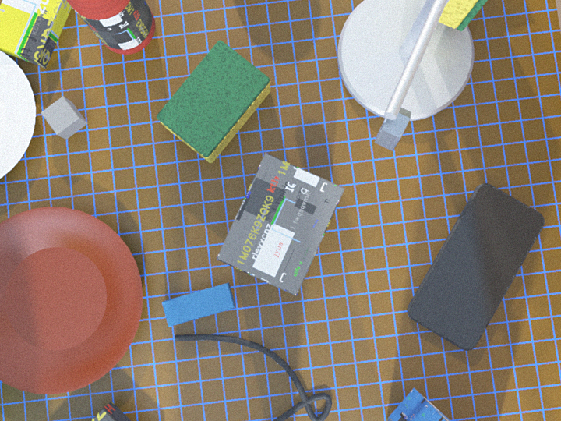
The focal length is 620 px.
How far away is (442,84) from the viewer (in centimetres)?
58.6

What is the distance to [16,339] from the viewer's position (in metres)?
0.580

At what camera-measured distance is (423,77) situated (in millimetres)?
587

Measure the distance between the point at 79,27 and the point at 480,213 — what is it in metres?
0.424

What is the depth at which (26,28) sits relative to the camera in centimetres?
58.3

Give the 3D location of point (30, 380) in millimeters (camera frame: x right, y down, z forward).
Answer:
(-227, 154, 568)

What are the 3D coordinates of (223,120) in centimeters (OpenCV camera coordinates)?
(-5.1, -8.1, 55.9)

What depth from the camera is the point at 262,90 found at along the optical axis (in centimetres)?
56.1

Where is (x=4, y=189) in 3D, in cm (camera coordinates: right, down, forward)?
(-26.5, -2.0, 59.6)

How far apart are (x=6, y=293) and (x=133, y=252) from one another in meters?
0.124

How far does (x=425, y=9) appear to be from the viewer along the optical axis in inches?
18.89

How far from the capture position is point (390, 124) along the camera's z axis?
0.409 m

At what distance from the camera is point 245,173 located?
0.596 meters

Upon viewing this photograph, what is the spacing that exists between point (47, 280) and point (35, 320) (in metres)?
0.038

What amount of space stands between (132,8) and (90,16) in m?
0.038

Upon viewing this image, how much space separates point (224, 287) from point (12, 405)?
0.748 feet

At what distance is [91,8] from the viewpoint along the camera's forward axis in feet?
1.626

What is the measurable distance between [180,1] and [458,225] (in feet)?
1.125
